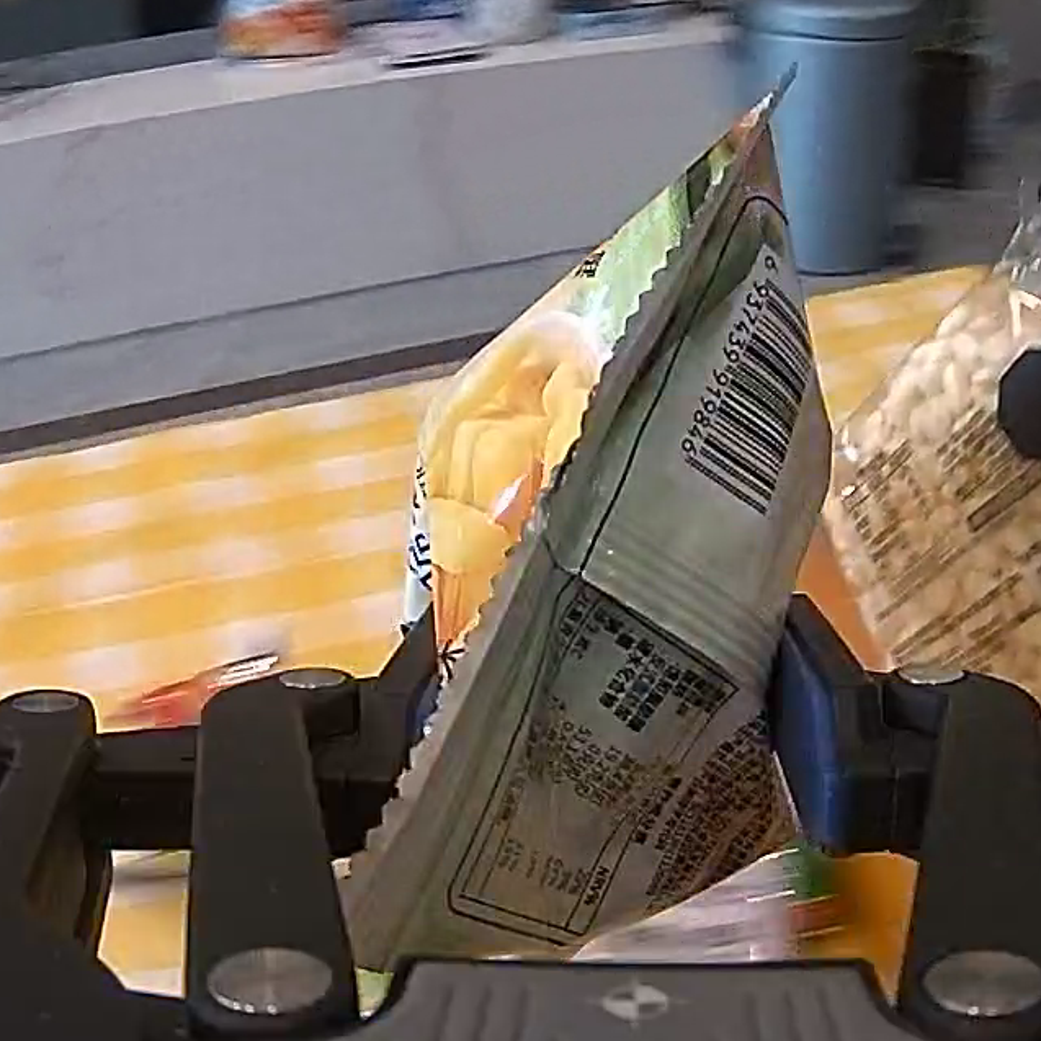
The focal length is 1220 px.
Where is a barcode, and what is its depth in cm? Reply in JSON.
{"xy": [749, 414], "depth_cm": 12.9}
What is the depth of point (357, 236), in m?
1.651
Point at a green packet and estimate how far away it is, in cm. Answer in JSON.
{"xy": [594, 768], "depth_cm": 11.9}
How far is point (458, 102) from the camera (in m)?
1.630
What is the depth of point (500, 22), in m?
1.722
